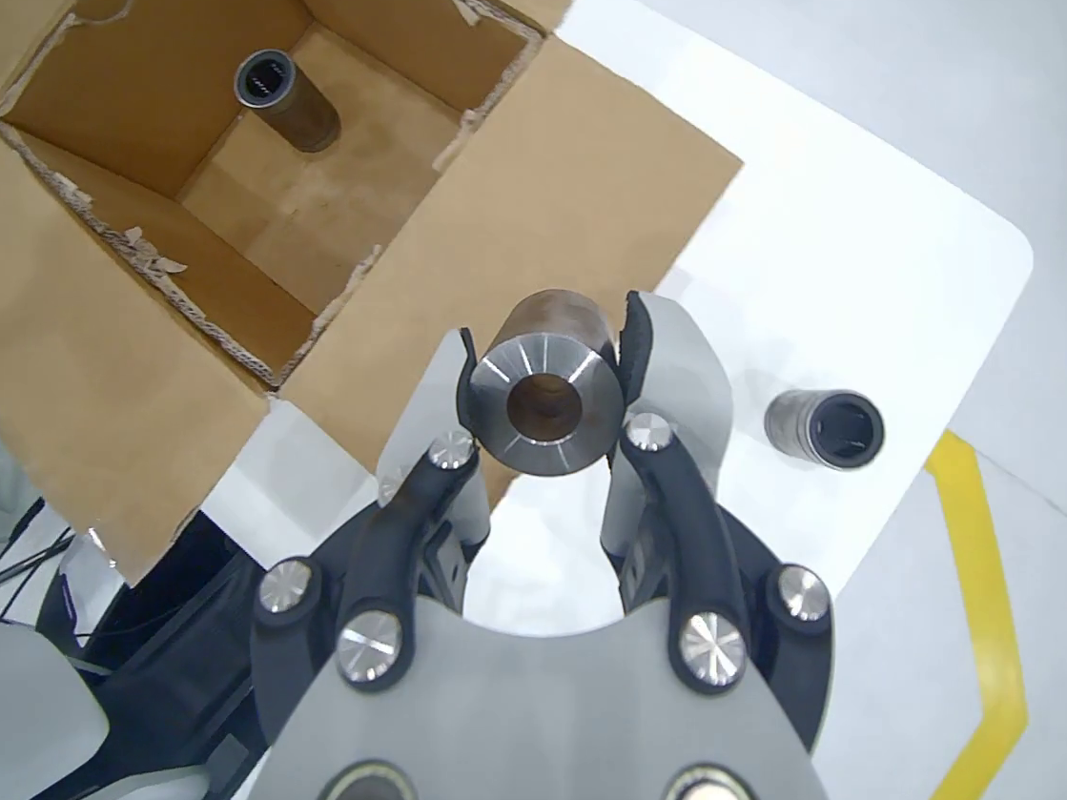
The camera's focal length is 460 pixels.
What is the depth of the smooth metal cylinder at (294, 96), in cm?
36.2
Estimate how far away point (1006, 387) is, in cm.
88.5
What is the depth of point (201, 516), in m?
0.647
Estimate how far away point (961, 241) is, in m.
0.352
